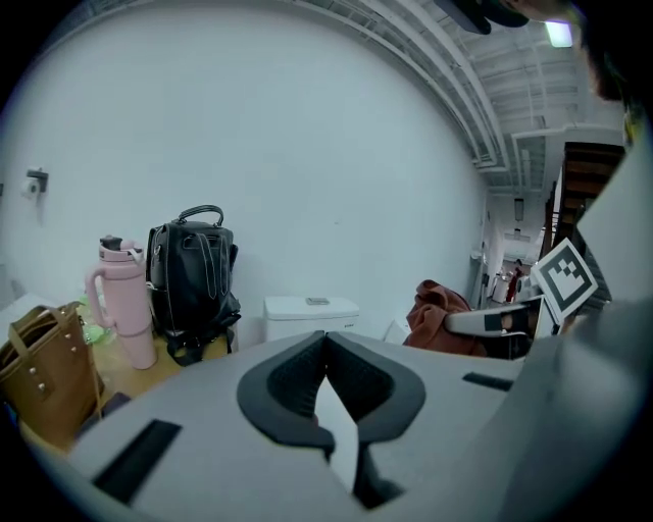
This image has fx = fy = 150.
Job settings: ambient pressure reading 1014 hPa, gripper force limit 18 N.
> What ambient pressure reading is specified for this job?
1014 hPa
> Depth-wise, which is further back, the black backpack seen at (189, 280) or the point at (325, 207)? Answer in a sentence.
Of the black backpack seen at (189, 280) and the point at (325, 207), the more distant from the viewpoint is the point at (325, 207).
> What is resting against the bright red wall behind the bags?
The wall is not red; it is white.
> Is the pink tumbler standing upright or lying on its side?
Standing upright
> At what distance from the camera does the point at (250, 159) appear? Answer in a sentence.
From where the picture was taken, the point at (250, 159) is about 0.508 m away.
> What is the distance between the camera and the point at (285, 269)? Answer in a sentence.
The z-distance from the camera to the point at (285, 269) is 0.643 m.
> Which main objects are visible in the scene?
Bags, a tumbler, a toilet, brown fabric, a patterned marker and a staircase
> is the point at (231, 312) behind the point at (315, 255) depth-wise
Answer yes or no.
no
